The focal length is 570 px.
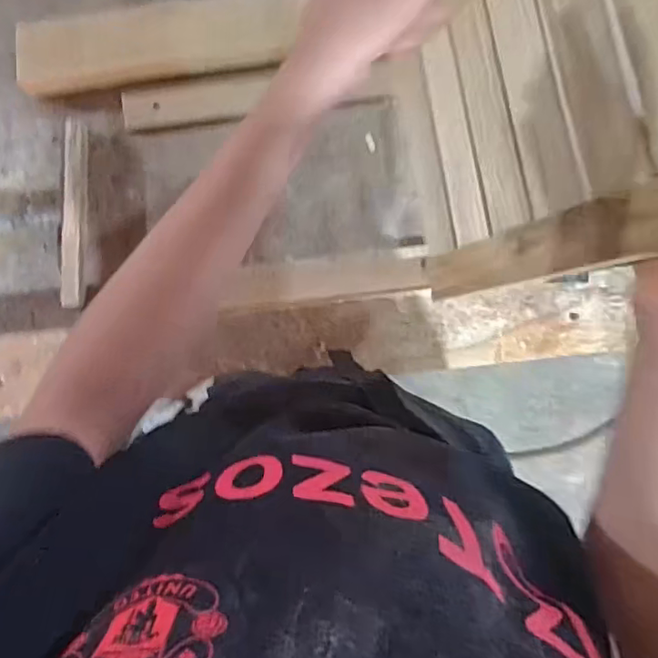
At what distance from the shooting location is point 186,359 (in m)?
0.32

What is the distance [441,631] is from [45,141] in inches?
27.29

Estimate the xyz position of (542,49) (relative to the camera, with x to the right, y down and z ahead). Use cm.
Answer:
(16.4, -22.1, 44.8)

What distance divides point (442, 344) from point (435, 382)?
0.90 metres

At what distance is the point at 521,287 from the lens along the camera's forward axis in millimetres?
710

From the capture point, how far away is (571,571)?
0.37m

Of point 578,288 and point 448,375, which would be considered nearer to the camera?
point 578,288

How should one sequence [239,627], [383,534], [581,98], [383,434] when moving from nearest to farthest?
[239,627]
[383,534]
[383,434]
[581,98]

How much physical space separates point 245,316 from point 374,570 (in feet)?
1.49

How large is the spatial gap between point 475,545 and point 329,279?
466 mm

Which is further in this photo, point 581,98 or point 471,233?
point 471,233

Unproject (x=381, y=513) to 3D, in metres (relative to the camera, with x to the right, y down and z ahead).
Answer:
(0.019, 0.076, 0.268)

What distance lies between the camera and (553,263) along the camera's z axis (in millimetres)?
475

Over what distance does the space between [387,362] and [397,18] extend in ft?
1.48

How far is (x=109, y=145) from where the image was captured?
0.67 metres

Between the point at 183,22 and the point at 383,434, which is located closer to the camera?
the point at 383,434

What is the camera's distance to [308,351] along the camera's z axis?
2.217ft

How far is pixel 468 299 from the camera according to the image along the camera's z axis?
2.307ft

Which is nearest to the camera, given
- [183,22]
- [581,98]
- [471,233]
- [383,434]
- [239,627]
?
[239,627]

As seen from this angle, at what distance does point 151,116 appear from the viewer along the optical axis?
0.68m

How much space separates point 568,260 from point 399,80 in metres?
0.30

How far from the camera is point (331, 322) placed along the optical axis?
0.68 meters

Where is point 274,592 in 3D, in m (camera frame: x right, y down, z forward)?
(-0.021, 0.085, 0.205)
